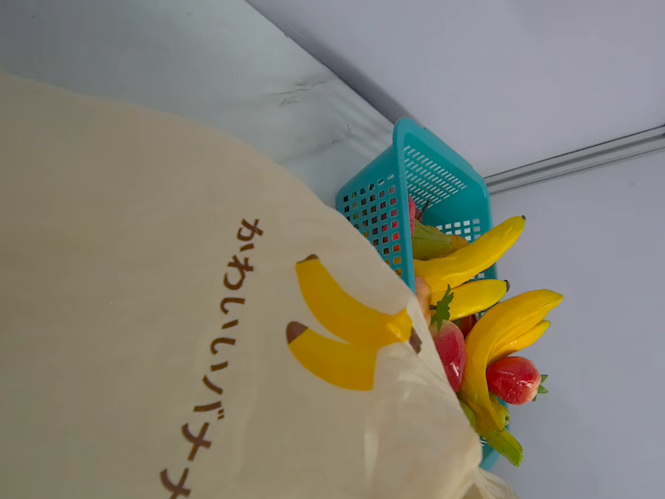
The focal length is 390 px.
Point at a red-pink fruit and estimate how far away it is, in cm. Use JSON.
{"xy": [446, 336], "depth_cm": 40.3}
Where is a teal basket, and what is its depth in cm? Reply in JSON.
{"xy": [419, 168], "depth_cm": 45.0}
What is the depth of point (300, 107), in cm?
40.0
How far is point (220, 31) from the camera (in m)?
0.328
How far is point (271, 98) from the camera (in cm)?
36.9
